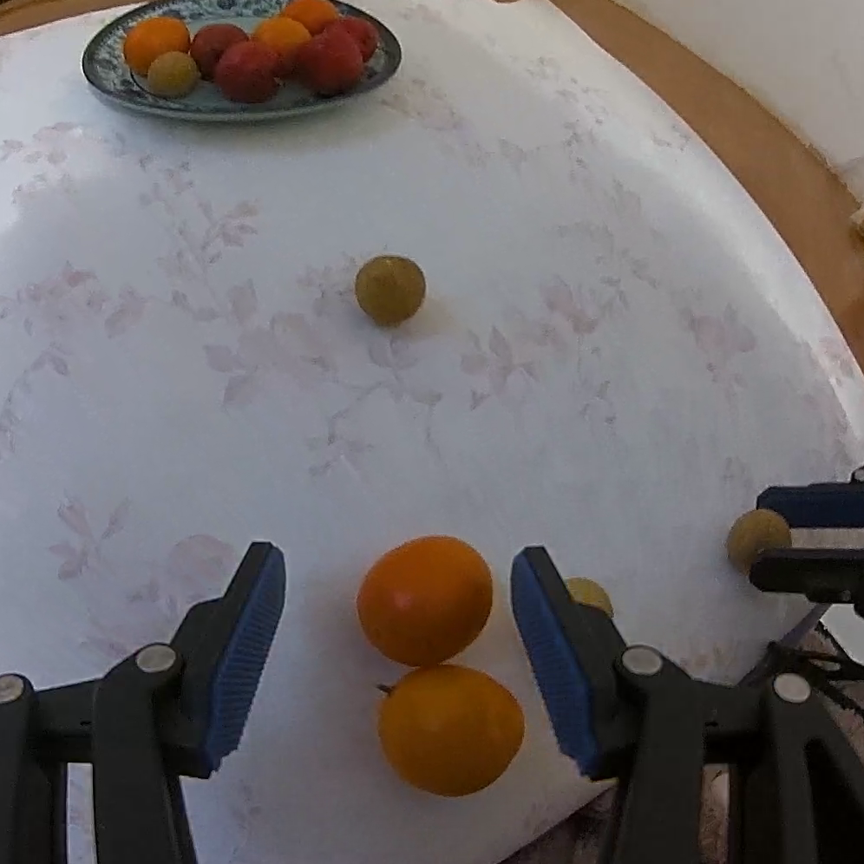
(1) To get the blue-patterned plate at (245, 8) centred in the shot as soon as possible, should the camera turn left or right?
A. left B. right
Solution: A
(2) Would a gripper entering from the left border of the photo reach the blue-patterned plate at (245, 8) sooner than one entering from the right border?
A. yes B. no
Solution: A
(3) With the gripper at the image centre, which of its sides is less likely to bump the matt floral cloth at (67, 353), left or right?
A. left B. right
Solution: B
